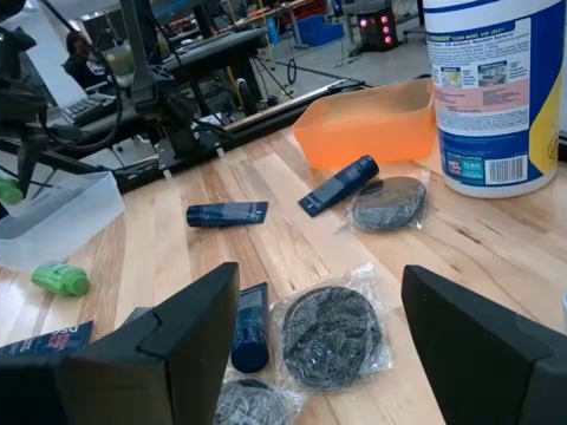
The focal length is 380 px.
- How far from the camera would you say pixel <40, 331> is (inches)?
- Around 16.8in.
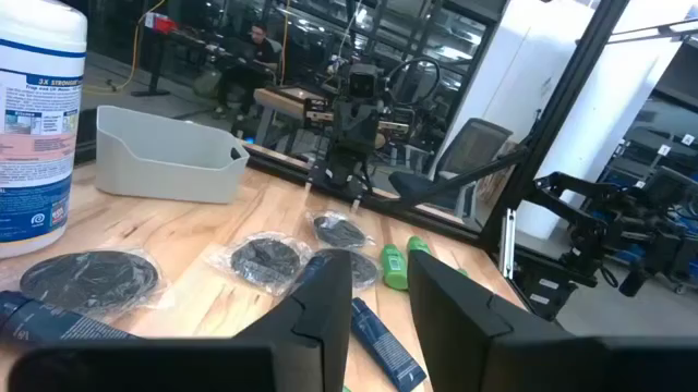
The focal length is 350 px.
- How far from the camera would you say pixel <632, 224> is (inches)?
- Around 28.9in.
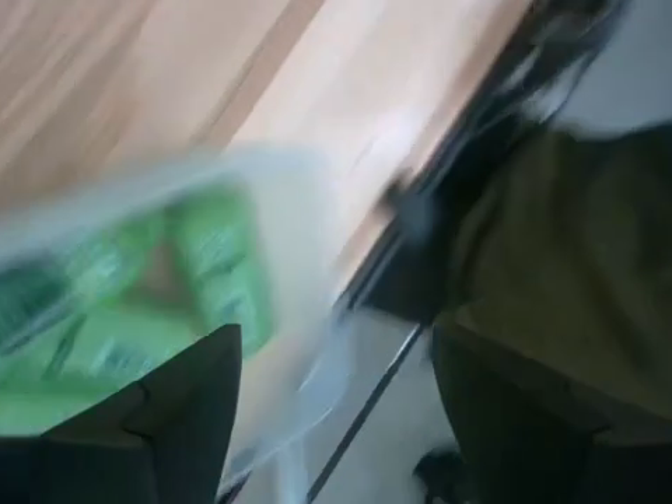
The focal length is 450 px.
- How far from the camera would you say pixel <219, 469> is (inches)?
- Around 3.4in.
